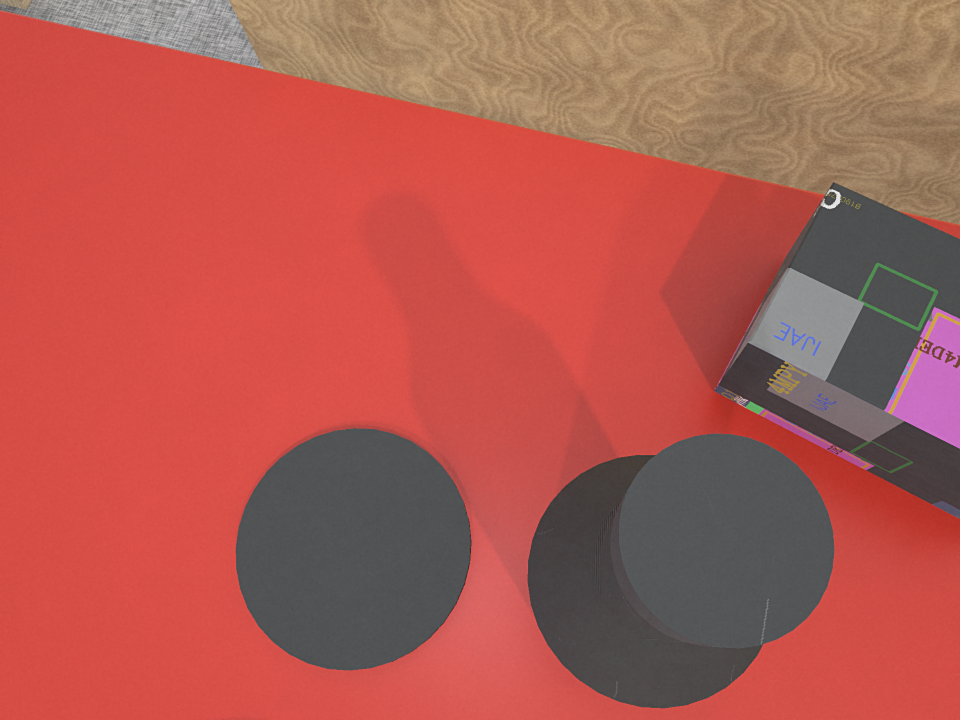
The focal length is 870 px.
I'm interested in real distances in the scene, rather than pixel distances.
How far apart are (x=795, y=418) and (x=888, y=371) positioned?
0.171 ft

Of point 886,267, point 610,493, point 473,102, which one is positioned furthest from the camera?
point 473,102

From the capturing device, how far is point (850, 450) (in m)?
0.339

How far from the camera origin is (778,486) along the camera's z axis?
12.5cm

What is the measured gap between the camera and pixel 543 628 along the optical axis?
208 mm

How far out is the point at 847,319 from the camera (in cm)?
30.1

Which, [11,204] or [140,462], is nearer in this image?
[140,462]

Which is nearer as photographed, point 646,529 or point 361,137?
point 646,529

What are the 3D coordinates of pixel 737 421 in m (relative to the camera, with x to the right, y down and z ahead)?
(0.107, 0.025, 0.360)

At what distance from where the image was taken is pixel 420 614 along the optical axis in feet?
1.125

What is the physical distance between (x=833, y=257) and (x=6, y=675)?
1.176 ft

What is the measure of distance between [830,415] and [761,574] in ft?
0.712

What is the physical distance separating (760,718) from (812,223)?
0.605 feet

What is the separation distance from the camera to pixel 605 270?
1.262 ft

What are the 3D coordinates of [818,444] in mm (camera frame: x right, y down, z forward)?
(137, 34, 352)

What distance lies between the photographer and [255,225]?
0.404 metres

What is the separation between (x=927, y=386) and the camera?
0.292 m
